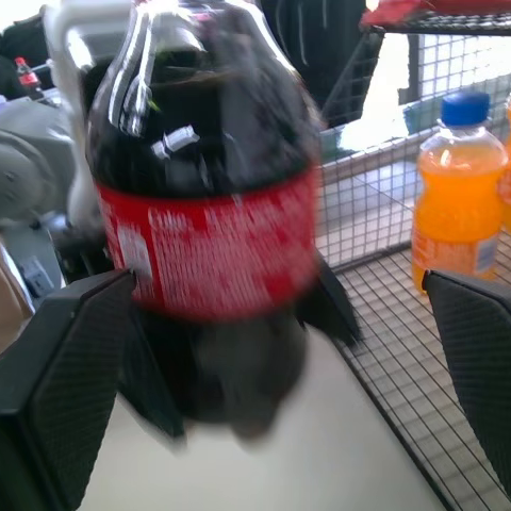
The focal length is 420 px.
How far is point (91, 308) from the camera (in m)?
0.074
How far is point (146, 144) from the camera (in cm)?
9.5
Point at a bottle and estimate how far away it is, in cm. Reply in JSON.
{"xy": [209, 213], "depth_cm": 9.4}
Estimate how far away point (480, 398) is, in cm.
7.9
